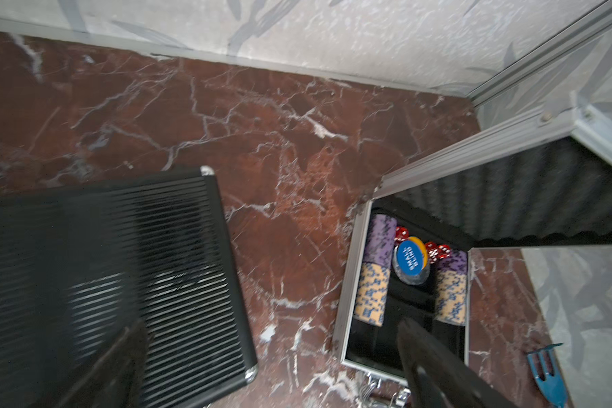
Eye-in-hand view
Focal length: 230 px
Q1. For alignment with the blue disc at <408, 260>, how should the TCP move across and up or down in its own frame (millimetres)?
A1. right: 187, down: 139

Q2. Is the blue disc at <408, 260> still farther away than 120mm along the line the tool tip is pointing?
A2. yes

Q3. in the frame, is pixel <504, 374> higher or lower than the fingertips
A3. lower

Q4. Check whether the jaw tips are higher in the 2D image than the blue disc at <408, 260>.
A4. no

